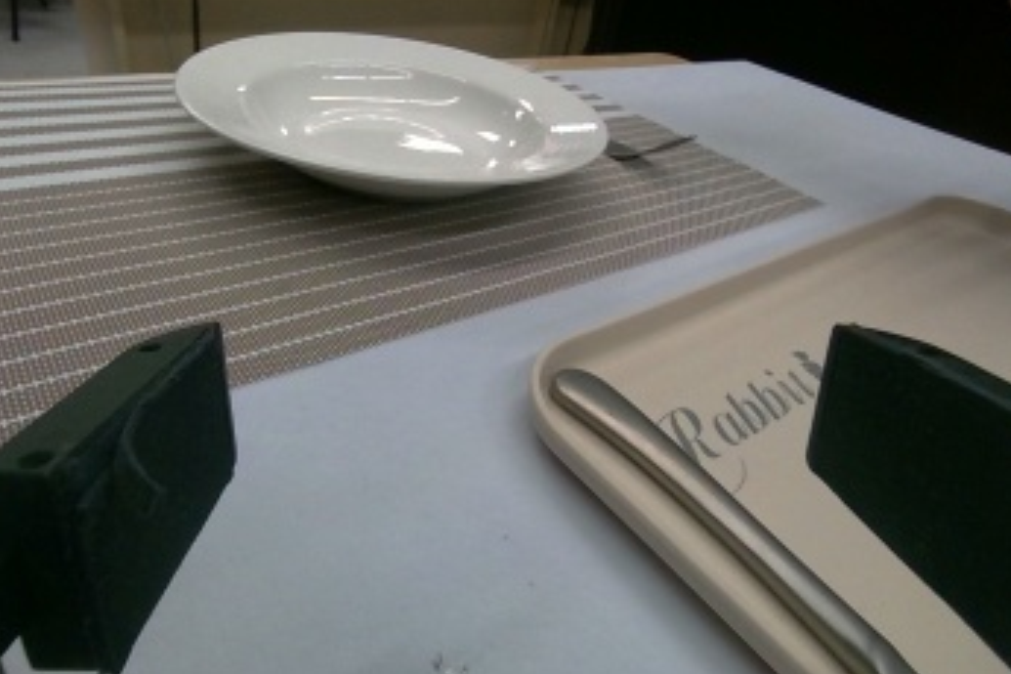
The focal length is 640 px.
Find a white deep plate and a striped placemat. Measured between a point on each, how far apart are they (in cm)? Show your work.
White deep plate: pixel (394, 109), depth ≈ 37.6 cm
Striped placemat: pixel (54, 253), depth ≈ 23.0 cm
Gap in the image plane ≈ 15.2 cm
Depth gap = 37.6 - 23.0 = 14.6 cm
Total distance = √(gap in the image plane² + depth gap²) = √(15.2² + 14.6²) = 21.1 cm
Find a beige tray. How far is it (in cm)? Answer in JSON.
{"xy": [947, 282], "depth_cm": 31.6}
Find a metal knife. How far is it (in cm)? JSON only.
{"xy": [725, 523], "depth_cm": 16.6}
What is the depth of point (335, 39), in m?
0.384
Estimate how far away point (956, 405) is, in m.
0.080
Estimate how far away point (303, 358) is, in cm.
20.6
